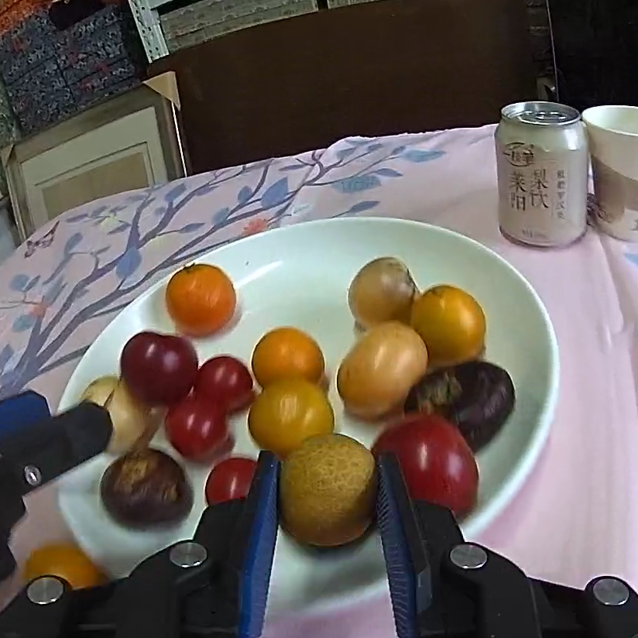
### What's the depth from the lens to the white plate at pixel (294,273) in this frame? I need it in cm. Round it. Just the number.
32

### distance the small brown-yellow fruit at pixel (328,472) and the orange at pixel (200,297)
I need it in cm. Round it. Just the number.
19

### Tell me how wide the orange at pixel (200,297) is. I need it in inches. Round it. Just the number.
2

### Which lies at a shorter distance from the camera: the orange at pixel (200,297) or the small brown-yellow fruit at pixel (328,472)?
small brown-yellow fruit

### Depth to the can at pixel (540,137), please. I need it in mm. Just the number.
254

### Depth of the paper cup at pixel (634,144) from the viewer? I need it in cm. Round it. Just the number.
23

